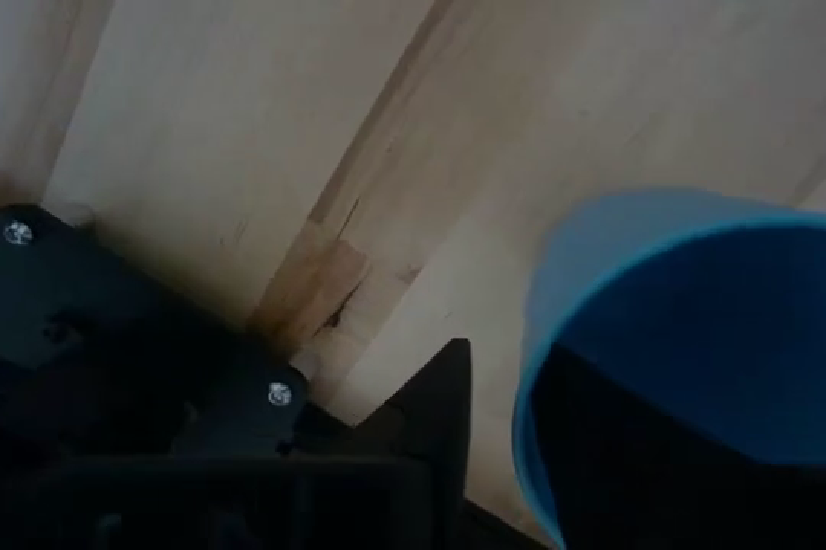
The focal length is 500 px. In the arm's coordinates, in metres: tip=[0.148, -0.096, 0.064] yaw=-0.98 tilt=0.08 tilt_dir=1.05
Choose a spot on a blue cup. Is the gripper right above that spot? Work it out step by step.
Blue cup: at (750, 307)
Spot straight below the gripper: (491, 274)
Gap right in the picture ≈ 0.072 m
Gap up in the picture ≈ 0.003 m
Picture right, in the arm's axes = (cos(yaw), sin(yaw)) = (cos(-0.98), sin(-0.98)) = (0.557, -0.830)
Picture up, in the arm's axes = (-sin(yaw), cos(yaw)) = (0.830, 0.557)
Move = gap right · picture right + gap up · picture up = 0.072 · (0.557, -0.830) + 0.003 · (0.830, 0.557) = (0.043, -0.058) m
New position = tip + move = (0.148, -0.096) + (0.043, -0.058) = (0.191, -0.154) m
Length of the move = √(0.043² + (-0.058)²) = 0.072 m
Lined up (within 0.02 m)? 0.072 ≥ 0.02, so no
